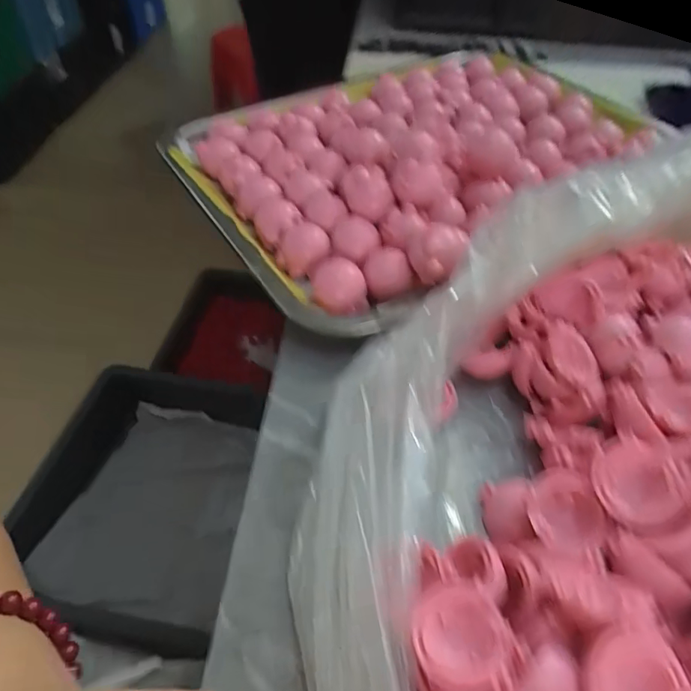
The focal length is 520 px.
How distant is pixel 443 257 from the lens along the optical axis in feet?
0.868

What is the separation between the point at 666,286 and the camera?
266mm

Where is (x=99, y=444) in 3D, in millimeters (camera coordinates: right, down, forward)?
(-446, 180, 942)

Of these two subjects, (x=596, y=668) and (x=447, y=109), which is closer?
(x=596, y=668)

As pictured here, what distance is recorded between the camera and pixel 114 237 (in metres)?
1.393

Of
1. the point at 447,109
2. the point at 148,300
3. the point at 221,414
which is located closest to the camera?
the point at 447,109

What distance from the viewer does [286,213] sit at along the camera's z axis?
0.328 meters

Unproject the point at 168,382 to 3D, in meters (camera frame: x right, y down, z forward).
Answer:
(-0.313, 0.065, 0.916)

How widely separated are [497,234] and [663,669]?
184mm

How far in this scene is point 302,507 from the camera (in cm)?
21.7

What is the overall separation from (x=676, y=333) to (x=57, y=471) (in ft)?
3.226

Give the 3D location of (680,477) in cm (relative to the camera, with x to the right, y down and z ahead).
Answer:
(12.0, 4.7, 18.6)

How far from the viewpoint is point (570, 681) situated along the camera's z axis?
0.489 feet

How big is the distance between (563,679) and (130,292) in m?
1.470

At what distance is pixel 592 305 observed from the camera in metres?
0.255

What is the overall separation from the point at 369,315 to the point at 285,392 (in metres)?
0.059

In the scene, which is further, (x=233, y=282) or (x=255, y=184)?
(x=233, y=282)

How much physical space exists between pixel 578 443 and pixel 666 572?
0.180 feet

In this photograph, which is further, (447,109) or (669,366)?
(447,109)

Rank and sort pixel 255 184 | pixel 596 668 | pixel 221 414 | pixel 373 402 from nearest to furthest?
pixel 596 668 < pixel 373 402 < pixel 255 184 < pixel 221 414

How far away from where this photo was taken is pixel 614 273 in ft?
0.890

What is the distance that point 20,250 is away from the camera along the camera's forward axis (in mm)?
1424

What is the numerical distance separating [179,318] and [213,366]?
0.156 m
